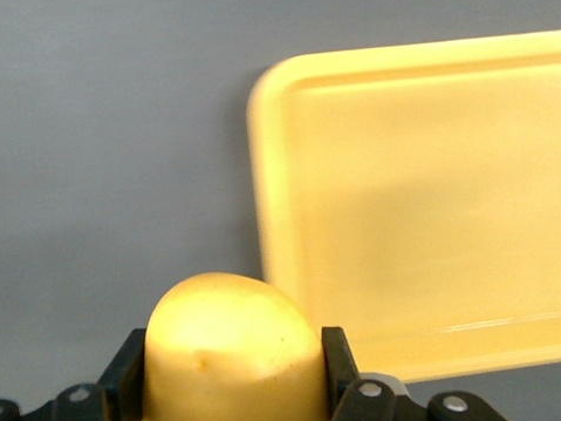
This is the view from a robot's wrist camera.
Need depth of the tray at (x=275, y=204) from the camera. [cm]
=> Roughly 31.5 cm.
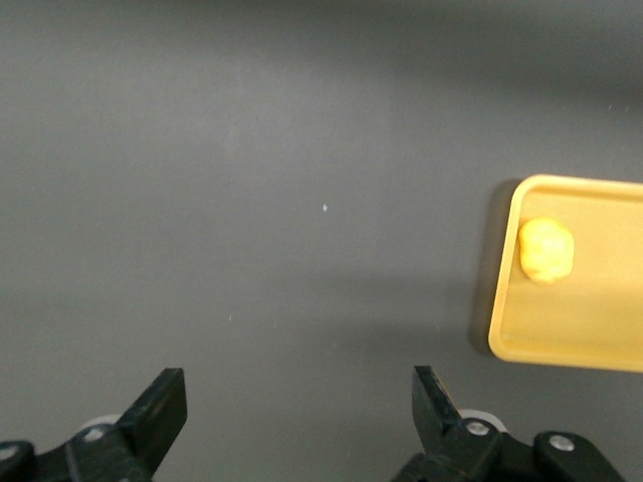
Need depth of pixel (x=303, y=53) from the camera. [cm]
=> Roughly 51.9 cm.
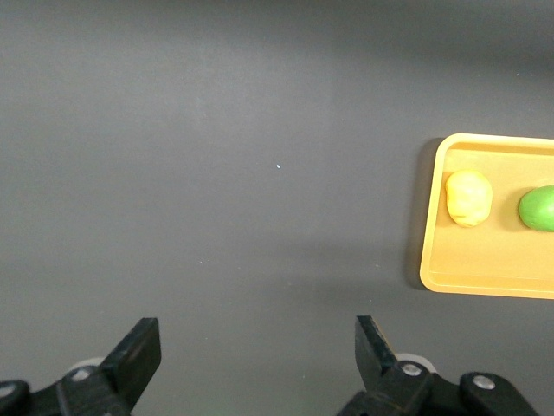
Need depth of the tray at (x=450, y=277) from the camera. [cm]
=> Roughly 58.3 cm.
